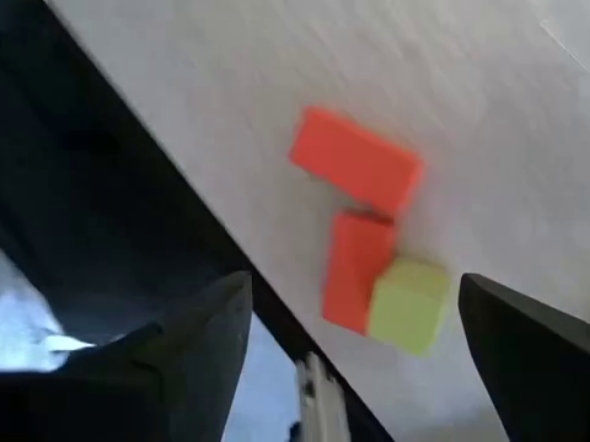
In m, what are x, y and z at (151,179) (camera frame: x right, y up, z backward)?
(-0.099, 0.029, -0.286)

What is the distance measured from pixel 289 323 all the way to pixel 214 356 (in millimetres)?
184

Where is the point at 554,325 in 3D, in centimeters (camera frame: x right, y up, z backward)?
(4.7, -1.9, -6.9)

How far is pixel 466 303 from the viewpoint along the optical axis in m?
0.105

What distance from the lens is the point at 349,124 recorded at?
0.610 feet

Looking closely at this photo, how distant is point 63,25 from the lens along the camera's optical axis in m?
0.293

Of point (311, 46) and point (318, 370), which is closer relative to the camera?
point (311, 46)

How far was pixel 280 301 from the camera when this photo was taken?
0.832ft

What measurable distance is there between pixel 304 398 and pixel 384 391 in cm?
4.7

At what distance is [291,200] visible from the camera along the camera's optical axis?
0.757 ft

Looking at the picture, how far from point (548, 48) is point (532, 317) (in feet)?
0.412

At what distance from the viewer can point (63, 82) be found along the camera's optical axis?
0.988 ft

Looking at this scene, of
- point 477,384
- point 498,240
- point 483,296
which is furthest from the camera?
point 477,384

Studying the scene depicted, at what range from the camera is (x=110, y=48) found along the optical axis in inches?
10.83

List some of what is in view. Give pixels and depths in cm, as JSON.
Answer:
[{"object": "small yellow-green cube", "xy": [407, 306], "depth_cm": 17.7}, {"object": "orange flat brick", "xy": [355, 161], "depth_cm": 18.7}]

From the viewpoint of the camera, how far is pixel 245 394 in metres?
0.294

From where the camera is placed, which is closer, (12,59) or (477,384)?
(477,384)

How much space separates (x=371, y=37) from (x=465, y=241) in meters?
0.105
